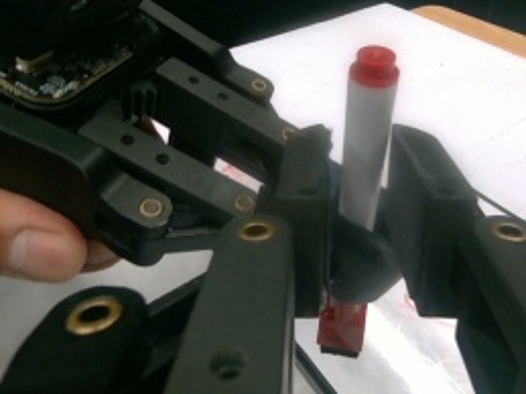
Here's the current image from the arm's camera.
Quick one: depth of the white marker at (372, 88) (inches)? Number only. 3.6
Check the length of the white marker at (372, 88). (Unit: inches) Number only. 1.6
